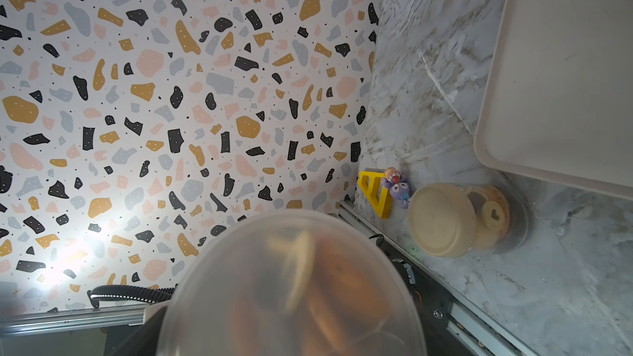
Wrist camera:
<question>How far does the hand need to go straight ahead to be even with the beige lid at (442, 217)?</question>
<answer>about 7.0 inches</answer>
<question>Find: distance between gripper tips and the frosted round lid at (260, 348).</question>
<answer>about 0.7 inches</answer>
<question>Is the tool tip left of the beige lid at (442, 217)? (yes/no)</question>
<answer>yes</answer>
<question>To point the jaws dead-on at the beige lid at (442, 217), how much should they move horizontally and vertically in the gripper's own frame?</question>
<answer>6.7 inches right, 3.3 inches down</answer>
